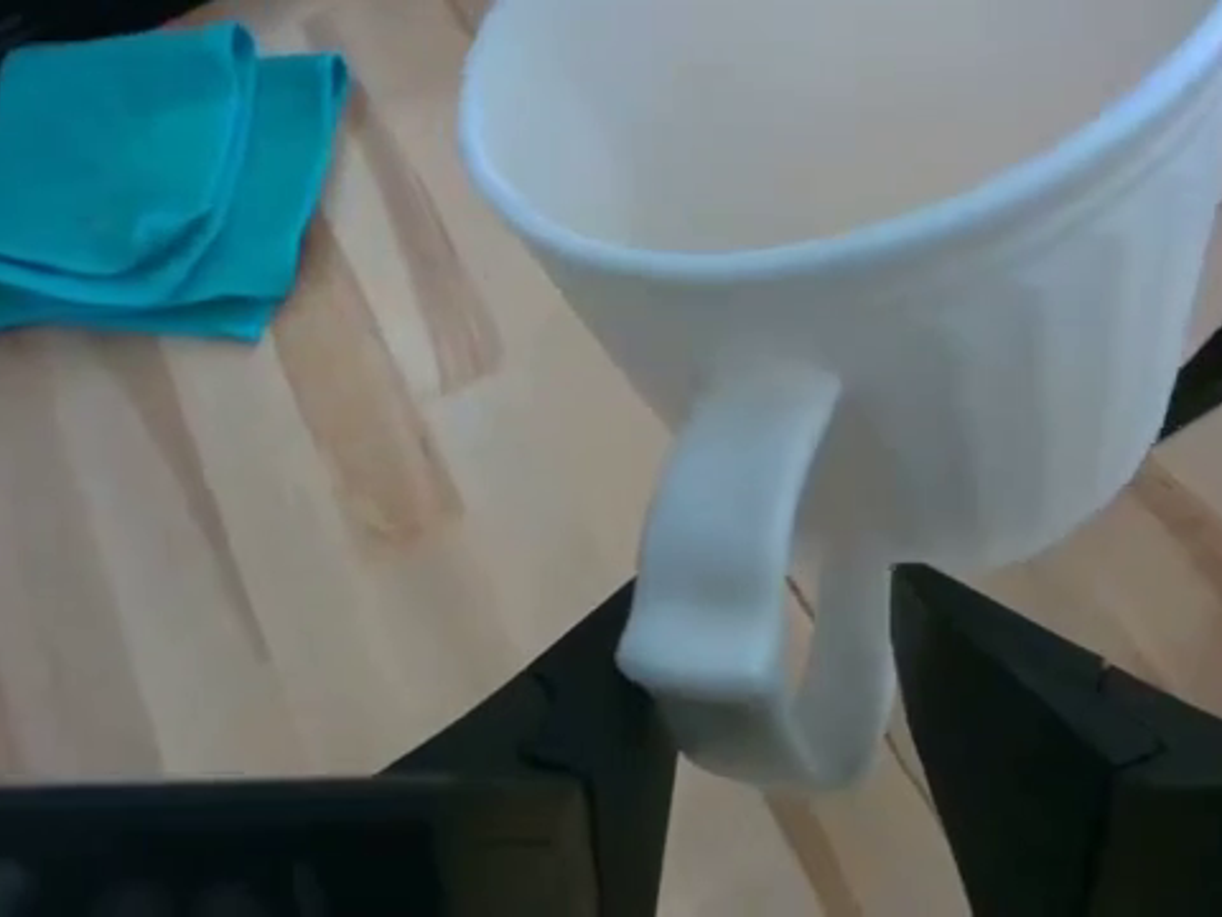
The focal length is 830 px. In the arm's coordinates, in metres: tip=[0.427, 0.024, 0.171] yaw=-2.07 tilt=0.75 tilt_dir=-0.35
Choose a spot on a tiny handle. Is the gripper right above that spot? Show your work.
Tiny handle: at (770, 737)
Where the gripper would land: (811, 598)
Error right in the image ≈ -0.004 m
Error up in the image ≈ -0.019 m
Image right, in the arm's axes = (cos(yaw), sin(yaw)) = (cos(-2.07), sin(-2.07)) = (-0.479, -0.878)
Image up, in the arm's axes = (-sin(yaw), cos(yaw)) = (0.878, -0.479)
Move = error right × image right + error up × image up = -0.004 × (-0.479, -0.878) + (-0.019) × (0.878, -0.479) = (-0.015, 0.013) m
Target = tip + move = (0.427, 0.024) + (-0.015, 0.013) = (0.412, 0.037) m
Length of the move = √((-0.015)² + 0.013²) = 0.01985 m
Lined up (within 0.02 m)? 0.01985 < 0.02, so yes
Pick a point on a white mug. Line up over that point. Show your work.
White mug: at (686, 136)
Where the gripper would land: (811, 598)
Error right in the image ≈ -0.018 m
Error up in the image ≈ 0.073 m
Image right, in the arm's axes = (cos(yaw), sin(yaw)) = (cos(-2.07), sin(-2.07)) = (-0.479, -0.878)
Image up, in the arm's axes = (-sin(yaw), cos(yaw)) = (0.878, -0.479)
Move = error right × image right + error up × image up = -0.018 × (-0.479, -0.878) + 0.073 × (0.878, -0.479) = (0.073, -0.019) m
Target = tip + move = (0.427, 0.024) + (0.073, -0.019) = (0.500, 0.005) m
Length of the move = √(0.073² + (-0.019)²) = 0.075 m
Lined up already (within 0.02 m)? 0.075 ≥ 0.02, so no
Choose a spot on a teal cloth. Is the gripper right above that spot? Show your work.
Teal cloth: at (126, 217)
Where the gripper would land: (811, 598)
Error right in the image ≈ -0.302 m
Error up in the image ≈ 0.208 m
Image right, in the arm's axes = (cos(yaw), sin(yaw)) = (cos(-2.07), sin(-2.07)) = (-0.479, -0.878)
Image up, in the arm's axes = (-sin(yaw), cos(yaw)) = (0.878, -0.479)
Move = error right × image right + error up × image up = -0.302 × (-0.479, -0.878) + 0.208 × (0.878, -0.479) = (0.327, 0.166) m
Target = tip + move = (0.427, 0.024) + (0.327, 0.166) = (0.754, 0.190) m
Length of the move = √(0.327² + 0.166²) = 0.367 m
Lined up (within 0.02 m)? 0.367 ≥ 0.02, so no
